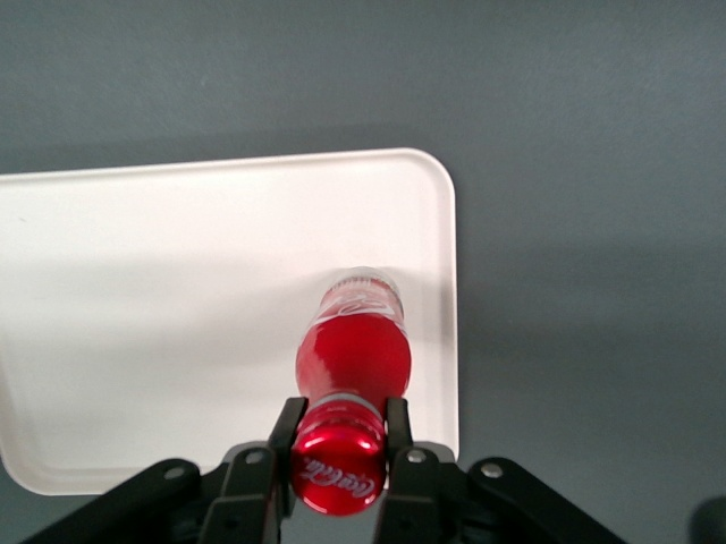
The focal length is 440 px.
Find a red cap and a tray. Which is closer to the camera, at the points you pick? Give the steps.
Red cap: pixel (338, 450), depth ~ 12.3 cm
Tray: pixel (162, 288), depth ~ 33.0 cm
Comparison: 12.3 < 33.0
Closer to the camera: red cap
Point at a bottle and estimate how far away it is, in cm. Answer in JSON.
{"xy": [354, 351], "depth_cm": 17.6}
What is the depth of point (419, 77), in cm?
29.5
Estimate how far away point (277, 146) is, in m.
0.309
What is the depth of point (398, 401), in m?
0.146
